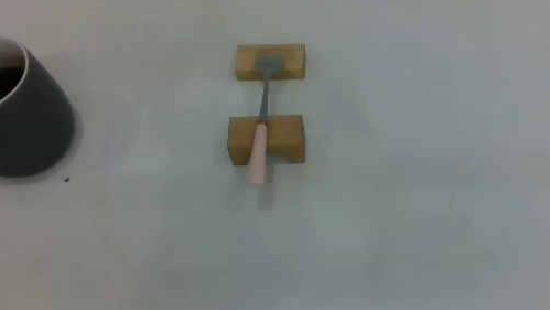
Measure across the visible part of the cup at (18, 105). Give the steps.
Physical span ≈ 10.7 cm
Edge pixels: (18, 43), (18, 177)
Span in pixels = 177 − 43 = 134 px
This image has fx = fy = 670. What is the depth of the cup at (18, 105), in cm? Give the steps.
Depth = focal length × physical span / span in pixels = 670 × 10.7 / 134 = 53.5 cm
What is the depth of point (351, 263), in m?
0.499
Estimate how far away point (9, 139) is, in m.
0.514
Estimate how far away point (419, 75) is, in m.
0.572
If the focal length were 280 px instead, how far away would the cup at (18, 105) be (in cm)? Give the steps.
Depth = focal length × physical span / span in pixels = 280 × 10.7 / 134 = 22.4 cm
